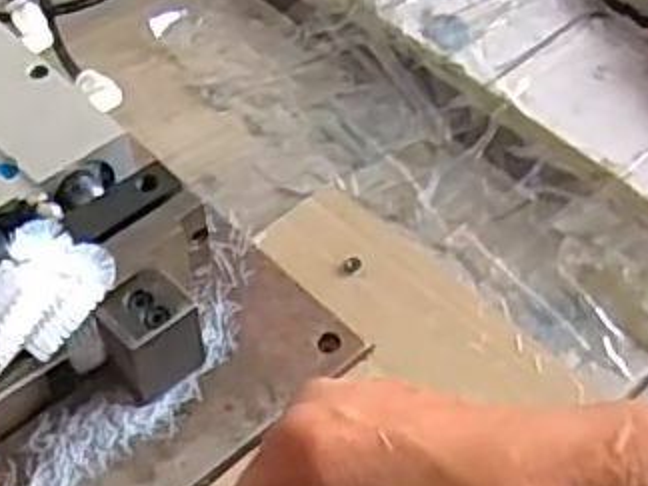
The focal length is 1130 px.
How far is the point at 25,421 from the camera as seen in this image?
0.441 meters

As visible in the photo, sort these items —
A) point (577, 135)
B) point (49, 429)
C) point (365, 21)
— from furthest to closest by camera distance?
point (365, 21) > point (577, 135) > point (49, 429)

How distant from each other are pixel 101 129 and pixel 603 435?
10.68 inches

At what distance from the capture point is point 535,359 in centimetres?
45.9

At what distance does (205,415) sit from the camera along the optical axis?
44.3 centimetres

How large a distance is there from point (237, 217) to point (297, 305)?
0.065m

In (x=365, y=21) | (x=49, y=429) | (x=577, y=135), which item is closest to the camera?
(x=49, y=429)

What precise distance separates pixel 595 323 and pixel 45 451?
0.749ft

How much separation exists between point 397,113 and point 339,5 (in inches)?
3.12

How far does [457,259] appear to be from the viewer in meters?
0.505

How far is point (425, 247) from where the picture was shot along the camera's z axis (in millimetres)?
507

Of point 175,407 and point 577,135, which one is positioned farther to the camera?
point 577,135

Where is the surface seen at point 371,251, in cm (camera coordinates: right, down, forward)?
(2.1, 0.3, 49.7)

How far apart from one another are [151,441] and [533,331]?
0.163m

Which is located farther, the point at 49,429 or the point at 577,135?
the point at 577,135

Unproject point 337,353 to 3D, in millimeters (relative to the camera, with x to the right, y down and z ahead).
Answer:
(6, 45, 462)

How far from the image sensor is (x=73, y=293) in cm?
41.1

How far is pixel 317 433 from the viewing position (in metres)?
0.303

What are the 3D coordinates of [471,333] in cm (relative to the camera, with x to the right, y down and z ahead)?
(6.2, 3.8, 46.9)

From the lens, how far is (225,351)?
0.460 meters

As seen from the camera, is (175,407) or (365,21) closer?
(175,407)

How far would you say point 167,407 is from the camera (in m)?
0.443

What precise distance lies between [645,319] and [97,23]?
327 millimetres
